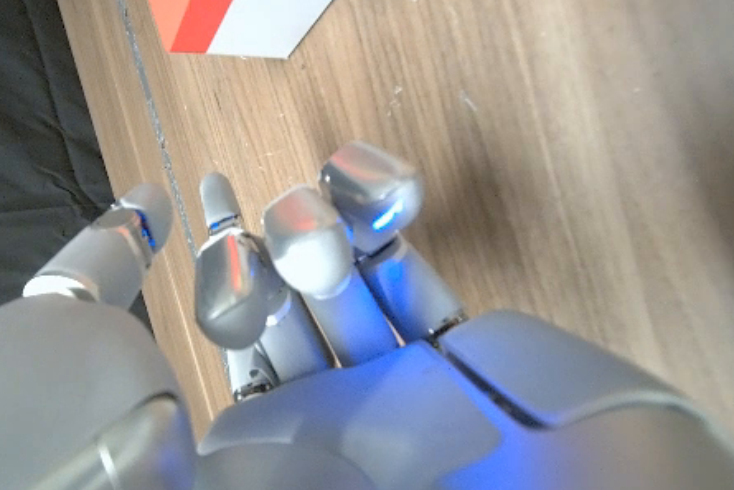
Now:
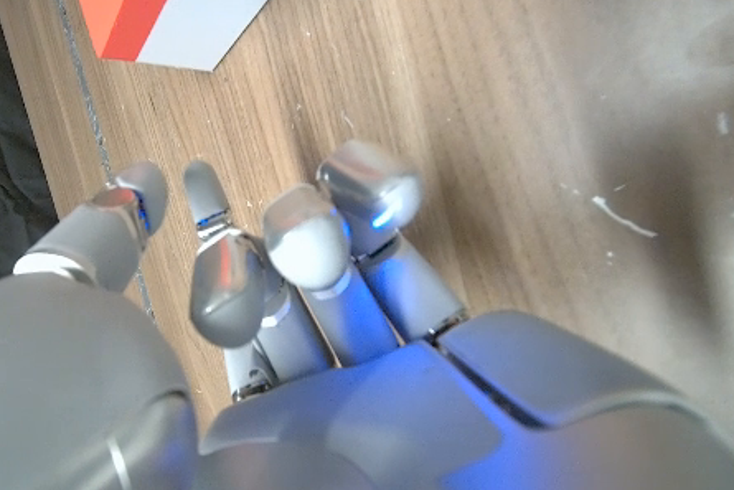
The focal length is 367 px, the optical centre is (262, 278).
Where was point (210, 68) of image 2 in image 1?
[284, 55]
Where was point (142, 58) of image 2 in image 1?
[211, 52]
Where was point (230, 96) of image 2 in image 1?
[307, 85]
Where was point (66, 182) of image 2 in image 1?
[129, 186]
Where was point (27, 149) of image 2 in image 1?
[92, 155]
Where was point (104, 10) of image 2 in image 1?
out of view
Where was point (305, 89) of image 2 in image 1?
[408, 69]
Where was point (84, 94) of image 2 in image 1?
[146, 97]
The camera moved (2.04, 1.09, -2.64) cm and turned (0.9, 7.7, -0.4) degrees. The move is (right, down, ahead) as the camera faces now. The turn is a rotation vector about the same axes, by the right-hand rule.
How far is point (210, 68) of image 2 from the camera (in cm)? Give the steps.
Match in image 1: (284, 55)
Lens distortion: small, but non-square pixels can throw off triangulation
Depth ≈ 25.4 cm
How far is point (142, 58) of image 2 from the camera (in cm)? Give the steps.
Match in image 1: (211, 52)
Lens distortion: small, but non-square pixels can throw off triangulation
Depth ≈ 22.4 cm
